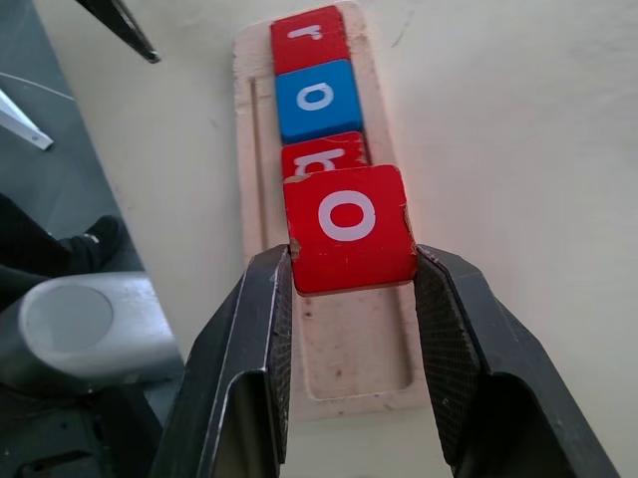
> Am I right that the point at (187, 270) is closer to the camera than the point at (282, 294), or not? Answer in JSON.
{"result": false}
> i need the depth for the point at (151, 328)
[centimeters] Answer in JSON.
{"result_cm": 31.7}
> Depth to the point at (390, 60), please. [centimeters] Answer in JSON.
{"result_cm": 16.7}
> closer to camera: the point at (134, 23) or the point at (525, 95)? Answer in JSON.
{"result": "point at (134, 23)"}
